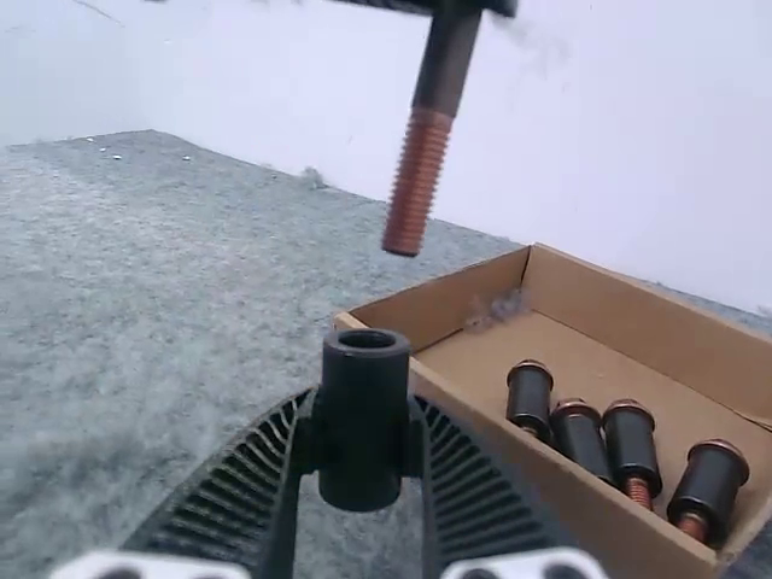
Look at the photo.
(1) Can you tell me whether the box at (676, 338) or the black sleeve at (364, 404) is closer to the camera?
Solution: From the camera's viewpoint, the closer of the box at (676, 338) and the black sleeve at (364, 404) is the black sleeve.
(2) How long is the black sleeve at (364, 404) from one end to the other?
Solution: At its longest, the black sleeve at (364, 404) measures roughly 4.1 cm.
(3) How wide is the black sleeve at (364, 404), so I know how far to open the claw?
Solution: Measured across, the black sleeve at (364, 404) comes to 2.1 cm.
